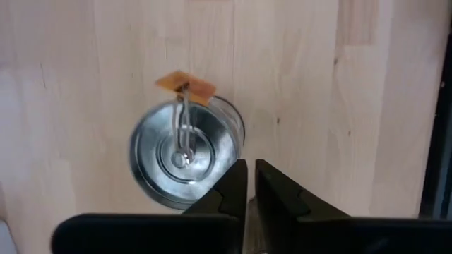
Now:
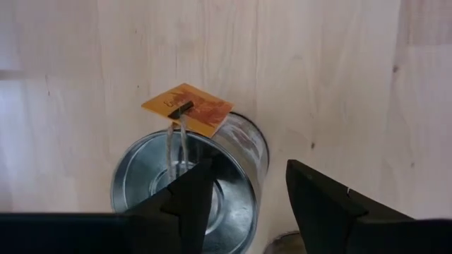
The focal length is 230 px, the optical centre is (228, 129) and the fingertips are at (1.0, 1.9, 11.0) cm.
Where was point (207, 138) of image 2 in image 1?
[204, 106]
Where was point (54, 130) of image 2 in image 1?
[50, 118]
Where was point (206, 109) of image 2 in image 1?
[198, 87]
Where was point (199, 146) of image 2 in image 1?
[197, 112]
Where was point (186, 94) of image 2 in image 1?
[181, 77]
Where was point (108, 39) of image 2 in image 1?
[104, 34]
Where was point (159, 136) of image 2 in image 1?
[166, 106]
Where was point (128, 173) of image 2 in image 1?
[141, 137]
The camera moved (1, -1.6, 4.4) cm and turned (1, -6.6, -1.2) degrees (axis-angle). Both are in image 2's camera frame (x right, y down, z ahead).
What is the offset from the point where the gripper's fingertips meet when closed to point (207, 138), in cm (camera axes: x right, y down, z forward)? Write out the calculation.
Same point in image 1: (204, 106)
Lens distortion: small
Corrected for the turn = (204, 106) rotated by (-1, 6.6, 1.2) degrees = (231, 110)
Parallax in y = 110 - 138 = -28 px
Pixels from centre = 110 - 129 = -19 px
Depth = (focal length * move down - pixels from centre * move ahead) / parallax = (230 * (-1.6) - (-19) * 4.4) / (-28) = (-368 - (-83.6)) / (-28) = -284.4 / (-28) = 10.2 cm
Right of the camera = (x - centre x) * depth / focal length = (207 - 228) * 10.2 / 230 = -0.9 cm
Down from the camera = (y - centre y) * depth / focal length = (138 - 129) * 10.2 / 230 = 0.4 cm
From the fingertips = (right, down, depth) - fingertips = (-0.9, 0.4, 10.2) - (1.0, 1.9, 11.0) = (-1.9, -1.5, -0.8) cm
Would closing now pinch that exact spot? maybe
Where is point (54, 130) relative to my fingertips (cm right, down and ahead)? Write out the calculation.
Same point in image 1: (50, 118)
Lens distortion: small
Corrected for the turn = (50, 118) rotated by (-1, 6.6, 1.2) degrees = (89, 120)
Parallax in x = 89 - 54 = 35 px
Pixels from centre = 89 - 228 = -139 px
Depth = (focal length * move right - pixels from centre * move ahead) / parallax = (230 * 1 - (-139) * 4.4) / 35 = (230 - (-611.6)) / 35 = 841.6 / 35 = 24.0 cm
Right of the camera: about -18.4 cm
Down from the camera: about 0.1 cm
From the fingertips = (right, down, depth) - fingertips = (-18.4, 0.1, 24.0) - (1.0, 1.9, 11.0) = (-19.4, -1.8, 13.0) cm
Would closing now pinch that exact spot? no
